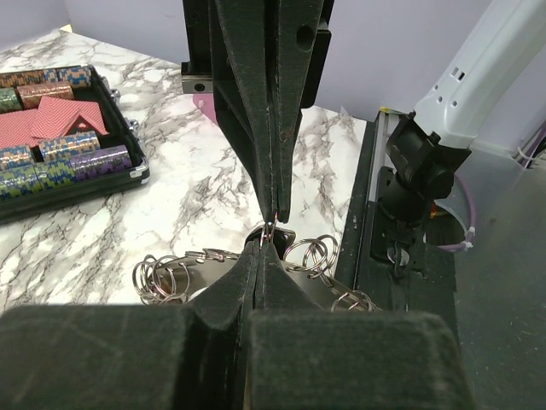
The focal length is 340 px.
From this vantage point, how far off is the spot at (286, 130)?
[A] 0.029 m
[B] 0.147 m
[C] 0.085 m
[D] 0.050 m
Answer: [B] 0.147 m
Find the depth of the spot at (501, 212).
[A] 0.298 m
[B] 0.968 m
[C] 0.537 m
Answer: [C] 0.537 m
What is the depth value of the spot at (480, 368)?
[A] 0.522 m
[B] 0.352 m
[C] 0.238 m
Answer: [B] 0.352 m
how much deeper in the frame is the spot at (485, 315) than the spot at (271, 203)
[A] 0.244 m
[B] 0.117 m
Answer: [A] 0.244 m
